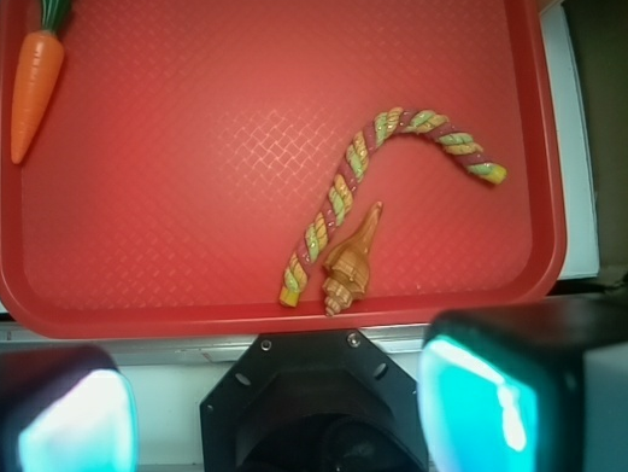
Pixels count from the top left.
Operator: What distance separates the spot at x=359, y=360 from the camera? Spell it out.
Robot: Twenty-seven centimetres.
Operator: From the camera, how far is the spot at x=50, y=80? Spell it out.
Robot: Twenty-six centimetres.
Operator: Is it more than 60 centimetres from the camera to the spot at x=157, y=336? Write 1 for yes and 0 for no.
Robot: 0
